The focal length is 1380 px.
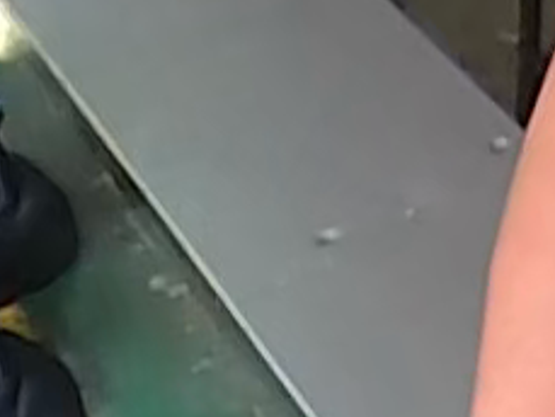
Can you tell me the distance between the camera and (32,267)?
918 millimetres

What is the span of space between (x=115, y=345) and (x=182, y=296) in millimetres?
56

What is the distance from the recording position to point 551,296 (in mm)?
456

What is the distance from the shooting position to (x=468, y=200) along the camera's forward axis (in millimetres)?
899

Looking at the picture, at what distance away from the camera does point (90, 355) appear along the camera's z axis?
872 millimetres

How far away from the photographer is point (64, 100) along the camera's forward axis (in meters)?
0.99

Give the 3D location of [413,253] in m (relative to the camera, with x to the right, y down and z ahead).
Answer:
(0.087, 0.029, 0.892)

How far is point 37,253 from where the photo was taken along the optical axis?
0.92 meters

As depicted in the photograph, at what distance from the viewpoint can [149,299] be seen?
908 millimetres

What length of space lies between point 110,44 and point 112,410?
29.0 centimetres

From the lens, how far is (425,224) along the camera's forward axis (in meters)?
0.89

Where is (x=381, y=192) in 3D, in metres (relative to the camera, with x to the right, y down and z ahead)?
(0.067, -0.010, 0.900)

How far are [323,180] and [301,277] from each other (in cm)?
6.8

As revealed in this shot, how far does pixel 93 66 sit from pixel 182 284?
0.19 m

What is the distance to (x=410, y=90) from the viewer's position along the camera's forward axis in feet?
3.14

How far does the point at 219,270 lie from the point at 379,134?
0.14 meters

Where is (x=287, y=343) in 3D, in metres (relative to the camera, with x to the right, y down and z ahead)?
(0.006, 0.085, 0.886)
